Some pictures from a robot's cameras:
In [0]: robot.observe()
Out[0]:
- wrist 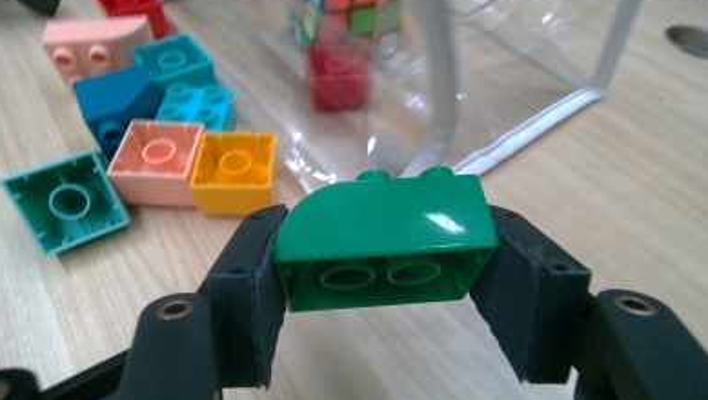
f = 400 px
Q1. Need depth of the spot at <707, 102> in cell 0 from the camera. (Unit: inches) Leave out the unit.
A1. 10.1

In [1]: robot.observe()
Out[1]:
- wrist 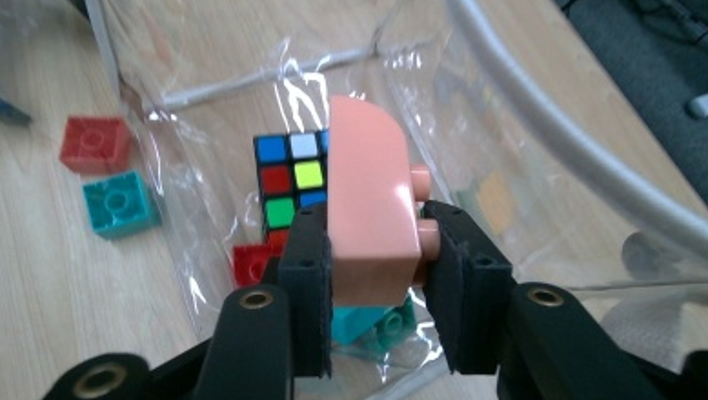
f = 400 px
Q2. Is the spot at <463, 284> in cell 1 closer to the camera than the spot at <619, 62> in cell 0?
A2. yes

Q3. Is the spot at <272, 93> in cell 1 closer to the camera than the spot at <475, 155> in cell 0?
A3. no

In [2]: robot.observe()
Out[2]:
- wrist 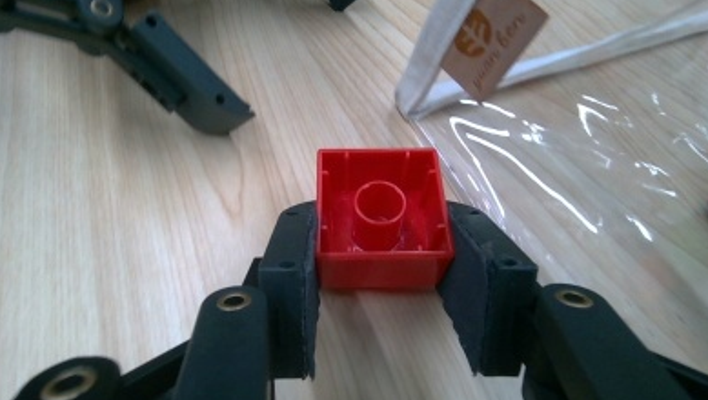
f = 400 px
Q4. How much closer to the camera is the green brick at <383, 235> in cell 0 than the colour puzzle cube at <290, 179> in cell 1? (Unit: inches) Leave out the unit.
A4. 5.6

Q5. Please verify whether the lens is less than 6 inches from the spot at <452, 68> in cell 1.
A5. no

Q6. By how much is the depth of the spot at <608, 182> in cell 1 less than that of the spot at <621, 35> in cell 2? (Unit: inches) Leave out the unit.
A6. 3.5

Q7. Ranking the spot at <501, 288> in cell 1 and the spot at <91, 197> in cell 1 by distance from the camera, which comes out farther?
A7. spot at <91, 197> in cell 1

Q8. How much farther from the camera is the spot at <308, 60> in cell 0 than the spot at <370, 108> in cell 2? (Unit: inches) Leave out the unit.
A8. 2.4

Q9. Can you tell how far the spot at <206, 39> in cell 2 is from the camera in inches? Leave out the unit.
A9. 6.8

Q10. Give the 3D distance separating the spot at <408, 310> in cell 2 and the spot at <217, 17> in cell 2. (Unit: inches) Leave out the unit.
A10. 6.2

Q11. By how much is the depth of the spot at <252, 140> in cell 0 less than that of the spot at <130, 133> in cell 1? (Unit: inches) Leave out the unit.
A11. 3.7

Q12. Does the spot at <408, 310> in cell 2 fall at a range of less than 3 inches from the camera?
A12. no

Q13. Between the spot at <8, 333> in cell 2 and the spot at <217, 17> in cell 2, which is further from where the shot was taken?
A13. spot at <217, 17> in cell 2

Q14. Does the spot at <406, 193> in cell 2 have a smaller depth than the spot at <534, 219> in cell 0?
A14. yes

